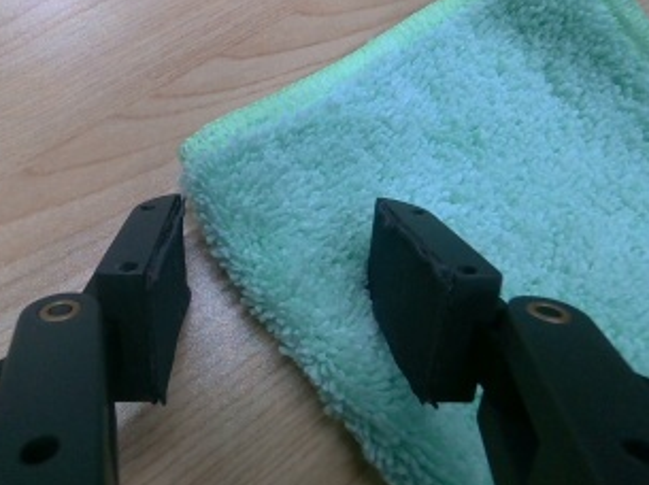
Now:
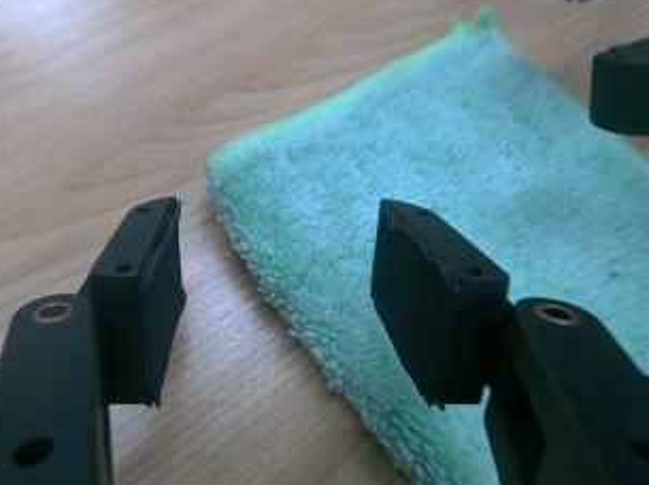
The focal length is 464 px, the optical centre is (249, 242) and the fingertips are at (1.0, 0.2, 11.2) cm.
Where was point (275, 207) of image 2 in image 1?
[261, 208]
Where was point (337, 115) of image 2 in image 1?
[342, 84]
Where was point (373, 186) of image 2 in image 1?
[383, 172]
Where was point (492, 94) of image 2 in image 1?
[532, 59]
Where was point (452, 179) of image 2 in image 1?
[474, 164]
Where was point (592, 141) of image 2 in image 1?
out of view
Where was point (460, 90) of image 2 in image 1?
[497, 51]
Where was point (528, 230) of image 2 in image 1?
[569, 226]
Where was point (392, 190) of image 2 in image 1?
[405, 177]
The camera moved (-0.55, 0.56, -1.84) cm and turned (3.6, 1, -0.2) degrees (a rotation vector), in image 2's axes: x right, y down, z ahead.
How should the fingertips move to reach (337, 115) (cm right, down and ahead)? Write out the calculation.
Same point in image 1: (342, 84)
Lens distortion: small
Corrected for the turn = (342, 84) rotated by (-3.6, -1, 0.2) degrees = (332, 117)
Disparity in x = 332 - 337 = -5 px, too small to triangulate
Estimated depth ≈ 13.8 cm
Right of the camera = (x - centre x) · depth / focal length = (337 - 249) · 13.8 / 464 = 2.6 cm
Down from the camera = (y - centre y) · depth / focal length = (115 - 242) · 13.8 / 464 = -3.8 cm
From the fingertips = (right, down, depth) - fingertips = (2.6, -3.8, 13.8) - (1.0, 0.2, 11.2) = (1.6, -4.0, 2.6) cm
Between the fingers? no
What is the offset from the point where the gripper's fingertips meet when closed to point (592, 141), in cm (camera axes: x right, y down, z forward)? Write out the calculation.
Same point in image 1: out of view, so can't triangulate
Estimated depth ≈ 14.6 cm
Right of the camera ≈ 11.0 cm
Down from the camera ≈ -3.2 cm
From the fingertips = (right, down, depth) - fingertips = (11.0, -3.2, 14.6) - (1.0, 0.2, 11.2) = (10.0, -3.4, 3.4) cm
Between the fingers? no
